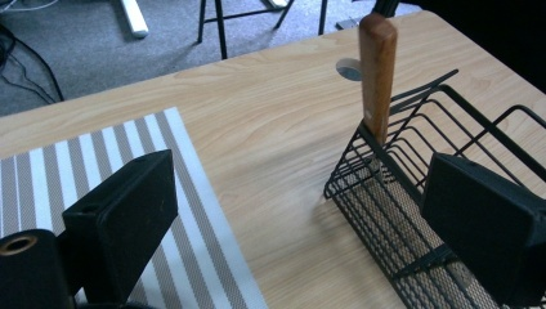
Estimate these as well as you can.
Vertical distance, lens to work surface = 0.257 m
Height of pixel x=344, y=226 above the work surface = 0.000 m
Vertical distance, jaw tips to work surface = 0.160 m
